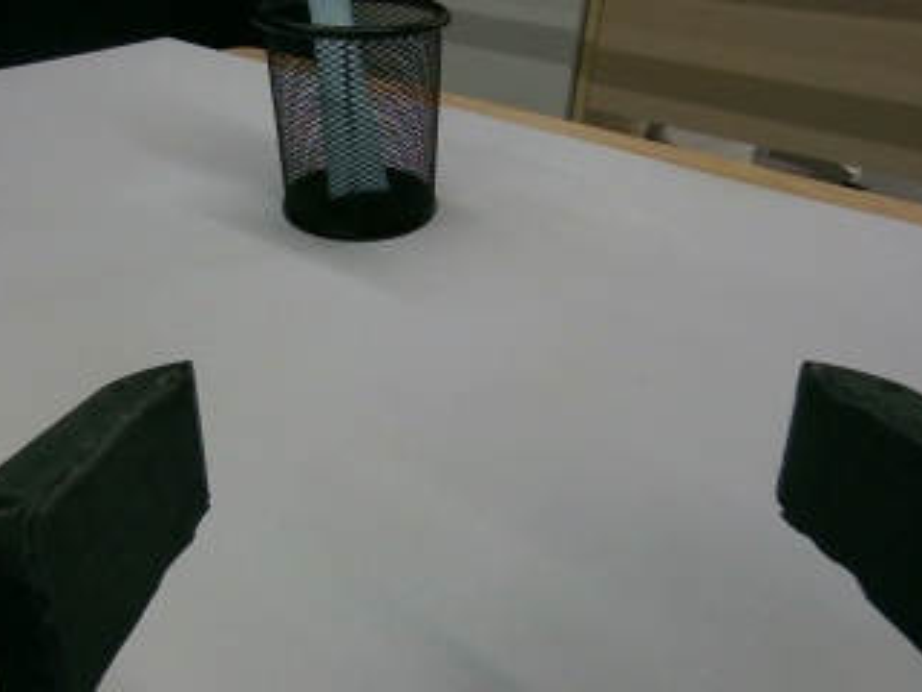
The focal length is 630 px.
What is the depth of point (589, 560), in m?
0.173
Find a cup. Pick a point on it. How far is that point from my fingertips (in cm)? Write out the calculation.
Where the fingertips would meet: at (483, 382), depth ≈ 11.2 cm
Cup: at (355, 116), depth ≈ 27.8 cm
Ahead = object depth − fingertip depth = 27.8 − 11.2 = 16.6 cm
Right of the fingertips ≈ -4.3 cm
Down from the fingertips ≈ -10.8 cm
Distance = √(ahead² + right² + down²) = √(16.6² + (-4.3)² + (-10.8)²) = 20.3 cm
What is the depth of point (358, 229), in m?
0.310
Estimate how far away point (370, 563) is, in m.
0.171
